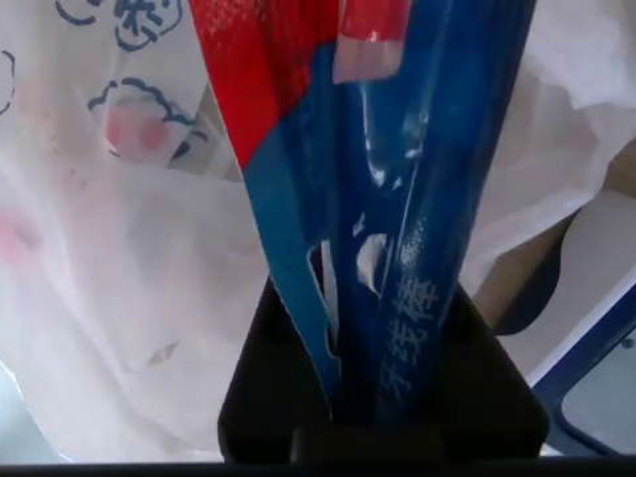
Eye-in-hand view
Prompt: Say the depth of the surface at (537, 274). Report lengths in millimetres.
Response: 201 millimetres

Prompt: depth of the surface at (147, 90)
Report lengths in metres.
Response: 0.194 metres

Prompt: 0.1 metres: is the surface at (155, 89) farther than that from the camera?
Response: Yes

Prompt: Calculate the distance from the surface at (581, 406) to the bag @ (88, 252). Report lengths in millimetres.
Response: 201 millimetres

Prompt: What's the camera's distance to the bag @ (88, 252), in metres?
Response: 0.186 metres

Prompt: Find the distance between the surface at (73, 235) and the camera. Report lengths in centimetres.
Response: 18.3 centimetres

